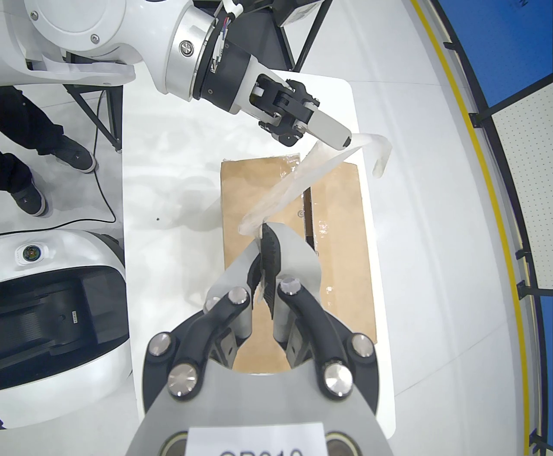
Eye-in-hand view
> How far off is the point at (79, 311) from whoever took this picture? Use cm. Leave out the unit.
59.1
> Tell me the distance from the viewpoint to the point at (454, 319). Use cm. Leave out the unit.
128.3
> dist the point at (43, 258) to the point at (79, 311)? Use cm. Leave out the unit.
17.7
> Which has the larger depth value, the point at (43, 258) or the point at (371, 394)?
point at (43, 258)
